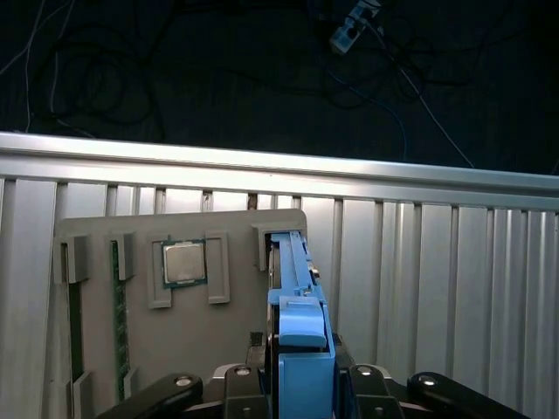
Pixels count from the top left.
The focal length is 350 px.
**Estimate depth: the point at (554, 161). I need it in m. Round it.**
1.32 m

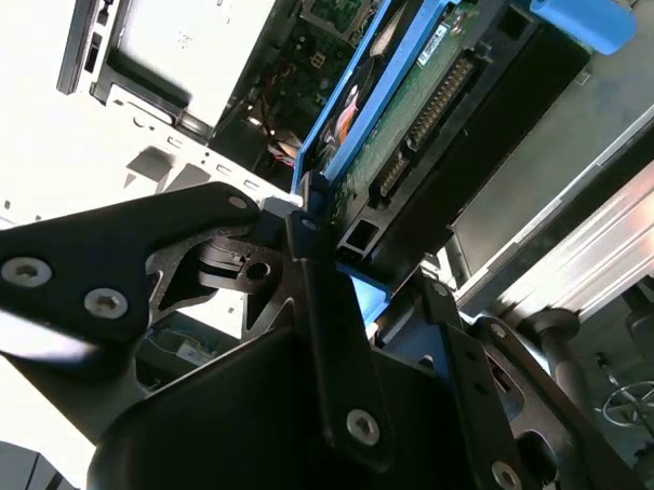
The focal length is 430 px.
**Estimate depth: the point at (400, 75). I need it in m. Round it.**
0.12 m

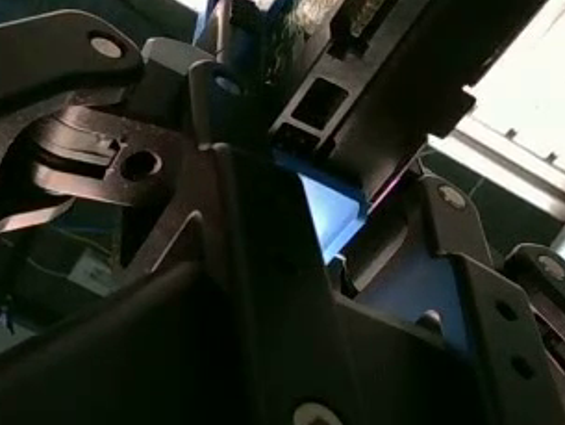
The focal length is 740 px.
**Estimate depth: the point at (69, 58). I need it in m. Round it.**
0.10 m

